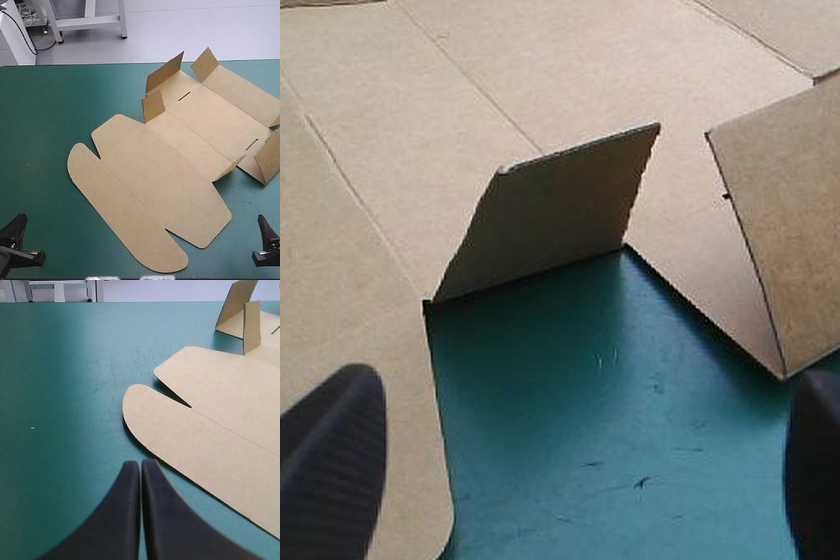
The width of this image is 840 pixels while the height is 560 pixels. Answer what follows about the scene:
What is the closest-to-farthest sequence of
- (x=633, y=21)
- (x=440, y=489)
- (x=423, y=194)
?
(x=440, y=489), (x=423, y=194), (x=633, y=21)

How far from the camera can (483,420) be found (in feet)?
1.033

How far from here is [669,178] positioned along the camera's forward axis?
16.49 inches

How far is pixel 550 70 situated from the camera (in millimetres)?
487

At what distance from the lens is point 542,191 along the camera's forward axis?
11.73 inches

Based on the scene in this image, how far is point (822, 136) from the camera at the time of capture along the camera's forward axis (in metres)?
0.315

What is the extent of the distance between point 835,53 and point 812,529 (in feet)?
1.460

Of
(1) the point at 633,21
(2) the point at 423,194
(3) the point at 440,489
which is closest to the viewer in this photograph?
(3) the point at 440,489

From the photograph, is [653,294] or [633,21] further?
[633,21]

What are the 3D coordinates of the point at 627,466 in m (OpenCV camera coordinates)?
(0.024, 0.067, 0.302)

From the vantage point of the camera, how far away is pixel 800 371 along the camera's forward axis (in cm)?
33.1

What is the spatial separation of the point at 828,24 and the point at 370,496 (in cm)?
48.2

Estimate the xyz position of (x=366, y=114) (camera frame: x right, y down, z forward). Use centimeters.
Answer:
(-10.7, -9.1, 44.9)

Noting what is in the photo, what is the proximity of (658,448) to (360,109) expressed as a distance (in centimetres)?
25.9

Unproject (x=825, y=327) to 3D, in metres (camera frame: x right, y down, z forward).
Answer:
(0.102, 0.018, 0.316)

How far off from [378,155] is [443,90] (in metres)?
0.068

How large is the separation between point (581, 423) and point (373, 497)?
7.87 inches

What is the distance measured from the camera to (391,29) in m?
0.516

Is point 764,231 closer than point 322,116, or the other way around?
point 764,231

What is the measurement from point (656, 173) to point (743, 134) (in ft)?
0.397

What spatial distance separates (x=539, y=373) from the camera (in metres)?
0.330

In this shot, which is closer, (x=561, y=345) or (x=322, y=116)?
(x=561, y=345)

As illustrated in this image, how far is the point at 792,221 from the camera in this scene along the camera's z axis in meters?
0.308
